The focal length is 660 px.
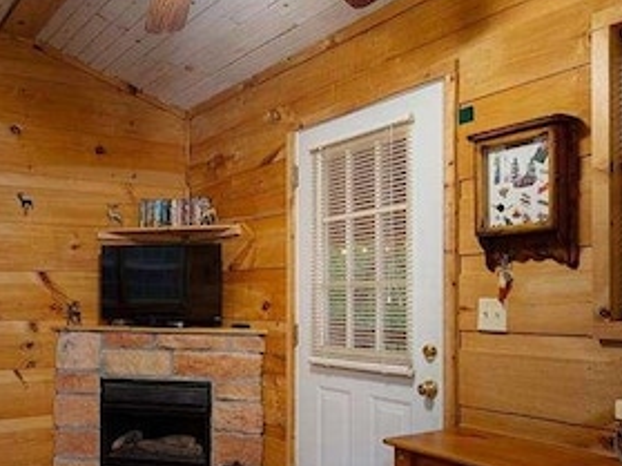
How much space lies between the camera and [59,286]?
3.82m

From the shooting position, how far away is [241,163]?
152 inches

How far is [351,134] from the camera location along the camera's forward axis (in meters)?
3.14

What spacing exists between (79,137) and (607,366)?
316 centimetres

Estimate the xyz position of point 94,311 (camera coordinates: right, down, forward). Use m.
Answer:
(-1.35, 0.49, 3.94)

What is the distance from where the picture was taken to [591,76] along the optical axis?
223cm

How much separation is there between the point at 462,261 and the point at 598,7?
92 centimetres

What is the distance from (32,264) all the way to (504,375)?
2715 mm

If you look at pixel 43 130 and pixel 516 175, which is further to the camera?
pixel 43 130

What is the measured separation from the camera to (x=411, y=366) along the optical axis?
275 cm

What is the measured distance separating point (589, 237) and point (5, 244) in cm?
302

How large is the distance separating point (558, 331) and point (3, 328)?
115 inches

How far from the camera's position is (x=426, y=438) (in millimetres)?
2298

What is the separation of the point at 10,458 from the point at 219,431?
125cm

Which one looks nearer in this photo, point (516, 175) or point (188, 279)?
point (516, 175)

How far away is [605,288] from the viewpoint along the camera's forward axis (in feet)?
6.94

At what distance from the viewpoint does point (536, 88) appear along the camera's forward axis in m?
2.42

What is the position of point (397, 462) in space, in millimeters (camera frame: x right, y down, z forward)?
(288, 777, 2196)

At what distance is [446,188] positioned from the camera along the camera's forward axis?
2674 millimetres

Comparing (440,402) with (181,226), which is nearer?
(440,402)

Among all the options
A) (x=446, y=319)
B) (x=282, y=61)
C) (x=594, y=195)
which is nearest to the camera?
(x=594, y=195)

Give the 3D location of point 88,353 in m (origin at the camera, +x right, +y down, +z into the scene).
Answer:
(-1.33, 0.71, 3.72)

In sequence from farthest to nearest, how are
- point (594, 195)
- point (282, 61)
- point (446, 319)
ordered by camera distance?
1. point (282, 61)
2. point (446, 319)
3. point (594, 195)
